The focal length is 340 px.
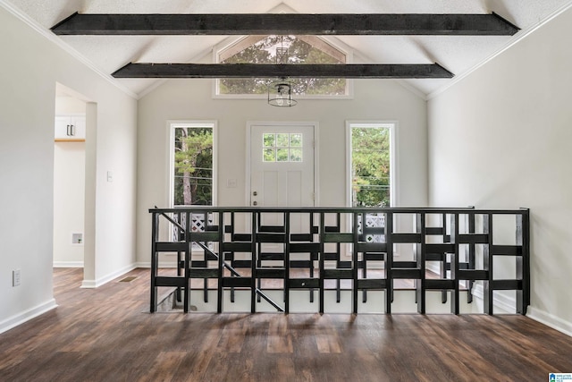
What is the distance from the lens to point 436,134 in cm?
480

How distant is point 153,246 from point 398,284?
291 centimetres

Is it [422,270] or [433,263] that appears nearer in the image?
[422,270]

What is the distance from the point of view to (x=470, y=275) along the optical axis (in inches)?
116

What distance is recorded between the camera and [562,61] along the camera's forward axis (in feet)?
8.55

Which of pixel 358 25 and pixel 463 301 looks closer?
pixel 358 25

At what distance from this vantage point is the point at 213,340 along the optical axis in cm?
237

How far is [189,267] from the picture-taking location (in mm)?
2951

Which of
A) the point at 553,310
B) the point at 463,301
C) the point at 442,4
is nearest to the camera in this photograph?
the point at 553,310

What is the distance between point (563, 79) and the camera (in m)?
2.60

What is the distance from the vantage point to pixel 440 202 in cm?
470

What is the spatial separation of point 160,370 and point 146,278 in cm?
255

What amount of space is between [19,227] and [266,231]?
239 cm

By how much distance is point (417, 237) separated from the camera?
2990 millimetres

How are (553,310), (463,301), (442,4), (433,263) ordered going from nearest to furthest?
(553,310) → (442,4) → (463,301) → (433,263)

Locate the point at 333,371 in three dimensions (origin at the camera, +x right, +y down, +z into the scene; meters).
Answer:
(0.27, 1.02, 1.94)

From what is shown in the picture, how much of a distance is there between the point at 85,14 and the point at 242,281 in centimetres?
270

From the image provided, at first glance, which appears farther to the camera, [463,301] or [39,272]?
[463,301]

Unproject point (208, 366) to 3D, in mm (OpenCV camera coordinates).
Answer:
(-452, 1025, 2004)

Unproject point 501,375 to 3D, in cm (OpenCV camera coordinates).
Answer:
(120, 103, 191)

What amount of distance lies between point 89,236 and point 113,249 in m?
0.51

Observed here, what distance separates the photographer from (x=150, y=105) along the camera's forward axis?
5090 millimetres

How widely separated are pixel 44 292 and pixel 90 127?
6.12 feet
